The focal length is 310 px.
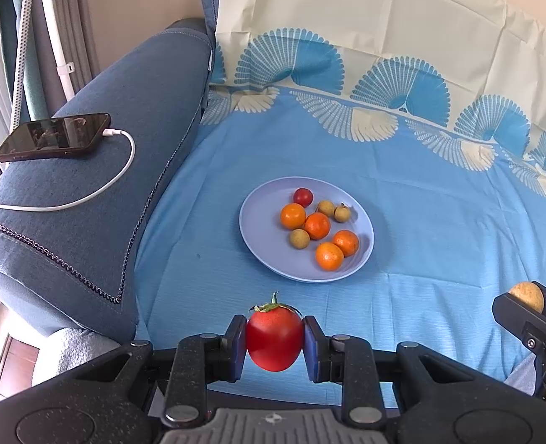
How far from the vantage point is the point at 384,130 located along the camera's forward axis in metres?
0.661

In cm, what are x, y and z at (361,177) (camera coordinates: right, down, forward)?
(16.1, -8.2, 55.2)

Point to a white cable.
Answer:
(121, 175)

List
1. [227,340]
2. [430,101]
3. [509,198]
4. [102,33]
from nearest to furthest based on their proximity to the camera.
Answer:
[227,340] < [509,198] < [430,101] < [102,33]

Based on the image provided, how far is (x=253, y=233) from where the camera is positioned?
430mm

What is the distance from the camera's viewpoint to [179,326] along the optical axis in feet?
1.122

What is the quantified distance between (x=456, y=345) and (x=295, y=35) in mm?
670

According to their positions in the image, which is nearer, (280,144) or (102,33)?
(280,144)

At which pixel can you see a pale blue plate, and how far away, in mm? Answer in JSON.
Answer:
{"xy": [259, 236], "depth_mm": 430}

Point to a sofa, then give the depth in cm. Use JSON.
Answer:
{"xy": [87, 202], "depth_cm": 28.2}

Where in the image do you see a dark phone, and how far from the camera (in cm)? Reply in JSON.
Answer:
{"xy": [54, 136], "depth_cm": 29.9}

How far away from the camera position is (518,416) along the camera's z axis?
43 millimetres

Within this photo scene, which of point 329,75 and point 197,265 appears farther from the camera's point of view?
point 329,75

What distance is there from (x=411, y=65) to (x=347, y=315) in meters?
0.611

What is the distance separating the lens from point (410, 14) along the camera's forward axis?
554 millimetres

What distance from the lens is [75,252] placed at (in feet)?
0.841

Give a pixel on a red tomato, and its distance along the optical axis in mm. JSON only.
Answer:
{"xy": [274, 336], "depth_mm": 127}

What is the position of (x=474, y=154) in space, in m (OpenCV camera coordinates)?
(0.497, -0.178, 0.649)

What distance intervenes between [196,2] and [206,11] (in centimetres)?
16.2

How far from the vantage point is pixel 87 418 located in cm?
4.9

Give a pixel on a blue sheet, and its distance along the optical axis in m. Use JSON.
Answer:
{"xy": [431, 227], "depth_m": 0.489}

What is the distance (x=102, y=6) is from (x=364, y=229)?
39.19 inches

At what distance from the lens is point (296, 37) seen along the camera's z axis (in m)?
0.613
